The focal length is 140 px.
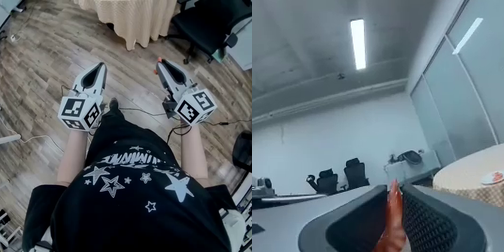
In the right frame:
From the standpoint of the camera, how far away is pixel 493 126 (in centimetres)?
140.0

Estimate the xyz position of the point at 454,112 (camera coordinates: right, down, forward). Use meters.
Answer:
(1.252, -0.214, 2.115)

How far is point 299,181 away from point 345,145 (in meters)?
1.571

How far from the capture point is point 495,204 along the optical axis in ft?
1.573

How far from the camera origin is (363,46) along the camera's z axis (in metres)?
2.276

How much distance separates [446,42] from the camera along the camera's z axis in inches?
69.79

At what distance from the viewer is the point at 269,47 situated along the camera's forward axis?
8.539 feet

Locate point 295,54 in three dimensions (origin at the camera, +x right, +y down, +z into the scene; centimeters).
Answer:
(-203.9, -170.2, 300.9)

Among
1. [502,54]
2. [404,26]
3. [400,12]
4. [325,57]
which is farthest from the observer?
[325,57]

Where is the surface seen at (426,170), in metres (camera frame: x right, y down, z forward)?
(1.090, 1.038, 3.073)

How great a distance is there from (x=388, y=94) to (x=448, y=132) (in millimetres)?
2147

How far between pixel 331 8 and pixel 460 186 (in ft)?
10.883

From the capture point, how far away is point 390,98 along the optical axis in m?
3.990

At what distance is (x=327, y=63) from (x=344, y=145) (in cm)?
223.6

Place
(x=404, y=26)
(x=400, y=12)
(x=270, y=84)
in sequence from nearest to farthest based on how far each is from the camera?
(x=400, y=12)
(x=404, y=26)
(x=270, y=84)

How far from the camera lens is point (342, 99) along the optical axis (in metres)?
3.990

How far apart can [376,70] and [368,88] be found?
0.585 m

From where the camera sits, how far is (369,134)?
3.735 m

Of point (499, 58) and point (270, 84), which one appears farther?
point (270, 84)

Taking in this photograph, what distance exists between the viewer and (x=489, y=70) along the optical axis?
123.1cm

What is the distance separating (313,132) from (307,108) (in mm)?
652

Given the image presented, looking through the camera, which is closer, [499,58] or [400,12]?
[499,58]

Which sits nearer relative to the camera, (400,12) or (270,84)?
(400,12)
